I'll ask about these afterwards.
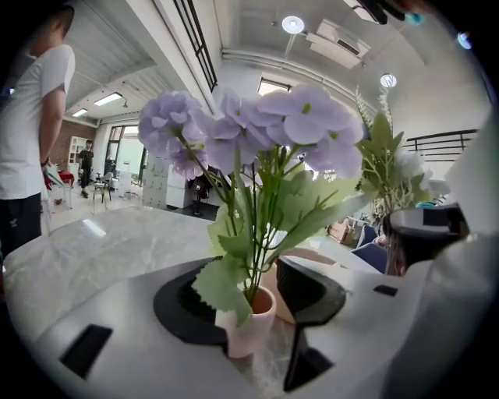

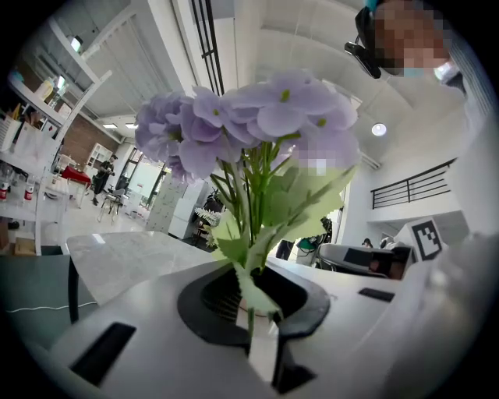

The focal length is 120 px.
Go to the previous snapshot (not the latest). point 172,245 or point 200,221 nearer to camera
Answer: I'd say point 172,245.
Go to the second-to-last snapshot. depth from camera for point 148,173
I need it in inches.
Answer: It's roughly 100.9 inches from the lens.
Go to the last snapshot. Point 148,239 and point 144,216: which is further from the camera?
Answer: That's point 144,216.
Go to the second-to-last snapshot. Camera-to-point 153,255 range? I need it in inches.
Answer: About 9.6 inches from the camera.
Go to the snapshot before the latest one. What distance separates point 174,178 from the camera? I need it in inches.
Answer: Close to 99.5 inches.
